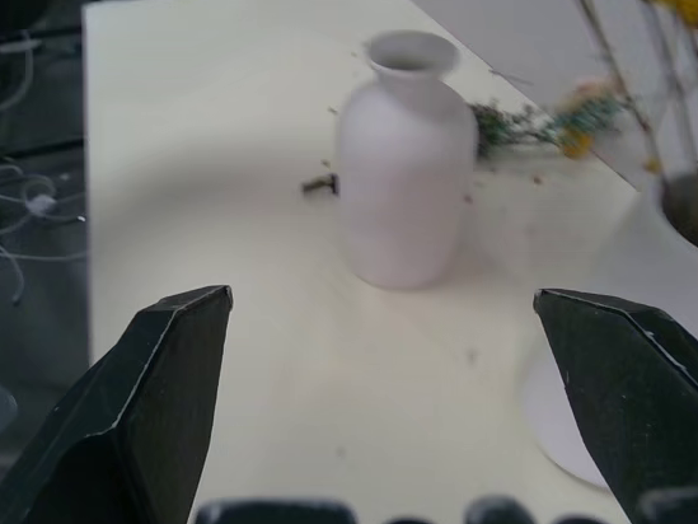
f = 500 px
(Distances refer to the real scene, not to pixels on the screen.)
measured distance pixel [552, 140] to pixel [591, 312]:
0.355 m
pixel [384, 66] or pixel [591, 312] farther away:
pixel [384, 66]
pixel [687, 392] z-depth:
0.064 m
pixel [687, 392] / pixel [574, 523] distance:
0.027 m
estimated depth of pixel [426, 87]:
0.233 m
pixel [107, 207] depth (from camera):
0.367 m
